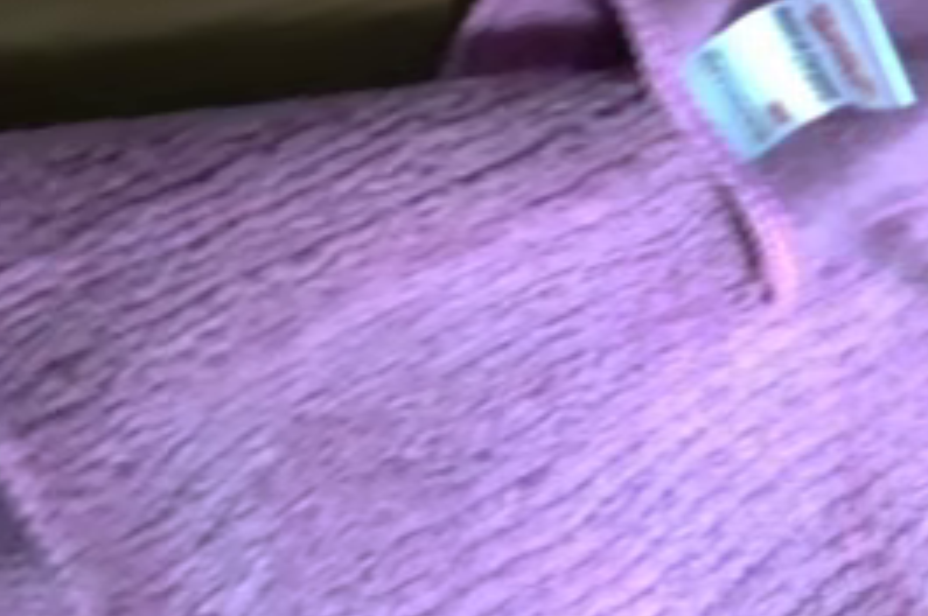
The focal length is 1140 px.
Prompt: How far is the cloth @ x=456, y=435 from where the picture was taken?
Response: The cloth @ x=456, y=435 sits about 17.9 cm away.

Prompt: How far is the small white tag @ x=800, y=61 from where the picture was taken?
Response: The small white tag @ x=800, y=61 sits about 17.7 cm away.

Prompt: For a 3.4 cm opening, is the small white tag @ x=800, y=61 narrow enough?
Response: yes

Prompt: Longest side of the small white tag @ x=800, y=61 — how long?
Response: Best guess, 2.9 cm.

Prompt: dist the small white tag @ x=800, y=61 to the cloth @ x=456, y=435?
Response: They're about 7.9 cm apart.

